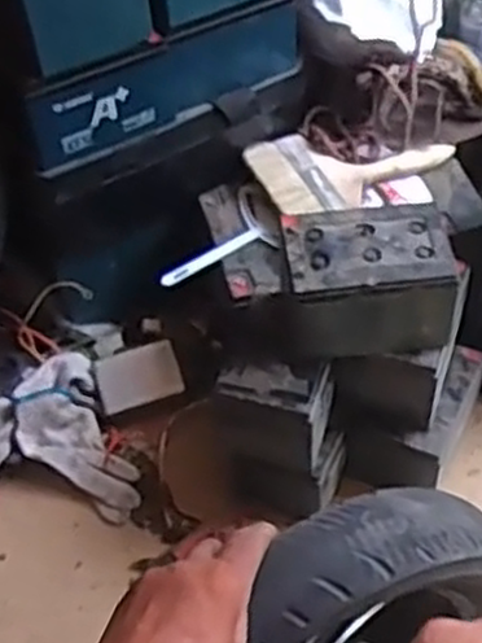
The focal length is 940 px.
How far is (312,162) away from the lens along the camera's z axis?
1.038m

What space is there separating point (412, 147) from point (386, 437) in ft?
1.121

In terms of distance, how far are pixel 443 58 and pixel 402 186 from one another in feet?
0.501

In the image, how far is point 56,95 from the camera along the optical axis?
2.883ft

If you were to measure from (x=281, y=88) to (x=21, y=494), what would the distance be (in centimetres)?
51.3

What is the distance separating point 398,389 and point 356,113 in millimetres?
355

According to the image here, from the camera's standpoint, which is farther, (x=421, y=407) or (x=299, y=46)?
(x=299, y=46)

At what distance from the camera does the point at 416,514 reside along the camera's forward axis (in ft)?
1.961

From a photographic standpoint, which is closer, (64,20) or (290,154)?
(64,20)

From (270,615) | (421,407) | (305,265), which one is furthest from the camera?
(421,407)

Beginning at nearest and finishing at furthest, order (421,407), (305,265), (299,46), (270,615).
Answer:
1. (270,615)
2. (305,265)
3. (421,407)
4. (299,46)

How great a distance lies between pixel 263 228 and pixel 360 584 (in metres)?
0.534

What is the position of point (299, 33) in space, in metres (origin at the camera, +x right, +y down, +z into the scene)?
(0.062, -0.297, 0.986)

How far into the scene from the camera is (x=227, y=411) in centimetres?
92.3

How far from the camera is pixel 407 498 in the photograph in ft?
2.014

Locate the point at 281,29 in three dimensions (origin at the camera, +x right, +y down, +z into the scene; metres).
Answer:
(0.042, -0.296, 0.970)

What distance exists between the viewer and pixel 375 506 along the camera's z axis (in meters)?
0.592

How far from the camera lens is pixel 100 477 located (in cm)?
101.2

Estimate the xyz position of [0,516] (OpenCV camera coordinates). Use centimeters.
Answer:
(-25.2, 20.5, 100.1)

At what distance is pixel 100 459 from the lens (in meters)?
1.019

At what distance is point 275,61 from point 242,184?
13.8 cm

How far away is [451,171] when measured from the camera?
1055mm
